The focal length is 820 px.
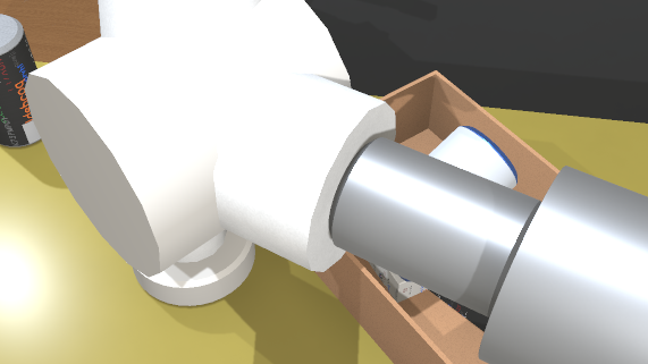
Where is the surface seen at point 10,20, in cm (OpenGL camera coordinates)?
(-29.5, 15.2, -77.0)

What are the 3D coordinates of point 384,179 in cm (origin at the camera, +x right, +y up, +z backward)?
(1.9, 0.1, -26.7)

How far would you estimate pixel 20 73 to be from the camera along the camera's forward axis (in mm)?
772

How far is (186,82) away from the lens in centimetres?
27.2

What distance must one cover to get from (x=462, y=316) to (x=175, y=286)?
242 millimetres

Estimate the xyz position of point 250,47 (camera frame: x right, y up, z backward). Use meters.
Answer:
(-0.025, 0.046, -0.284)

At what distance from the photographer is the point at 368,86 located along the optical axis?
3.938 ft

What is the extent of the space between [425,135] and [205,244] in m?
0.272

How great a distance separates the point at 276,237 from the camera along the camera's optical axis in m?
0.274

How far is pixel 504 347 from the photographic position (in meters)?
0.245

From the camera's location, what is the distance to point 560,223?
23.7 cm

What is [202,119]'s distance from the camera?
0.271m

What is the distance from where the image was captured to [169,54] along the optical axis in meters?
0.274

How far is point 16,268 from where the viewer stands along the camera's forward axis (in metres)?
0.728
